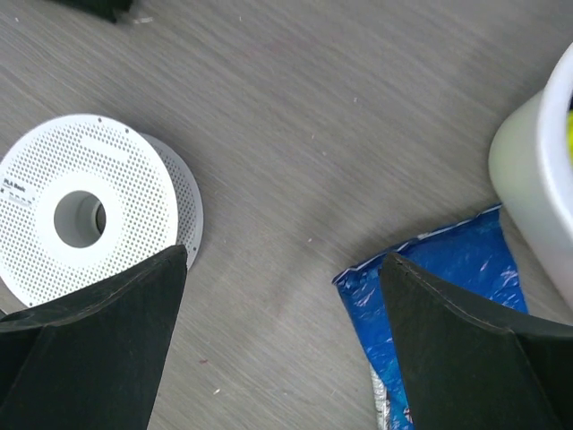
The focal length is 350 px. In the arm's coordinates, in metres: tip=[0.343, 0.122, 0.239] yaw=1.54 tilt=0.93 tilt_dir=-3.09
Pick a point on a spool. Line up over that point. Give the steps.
Spool: at (66, 193)
Spot straight below the gripper: (308, 243)
Error right in the picture: about -0.227 m
Error up in the picture: about 0.047 m
Picture right, in the arm's axes = (cos(yaw), sin(yaw)) = (cos(1.54), sin(1.54)) = (0.031, 1.000)
Picture up, in the arm's axes = (-sin(yaw), cos(yaw)) = (-1.000, 0.031)
Move = error right * picture right + error up * picture up = -0.227 * (0.031, 1.000) + 0.047 * (-1.000, 0.031) = (-0.054, -0.226) m
Goal = tip + move = (0.343, 0.122) + (-0.054, -0.226) = (0.289, -0.104) m
Distance to move = sqrt((-0.054)^2 + (-0.226)^2) = 0.232 m
Already lined up (within 0.02 m)? 0.232 >= 0.02, so no
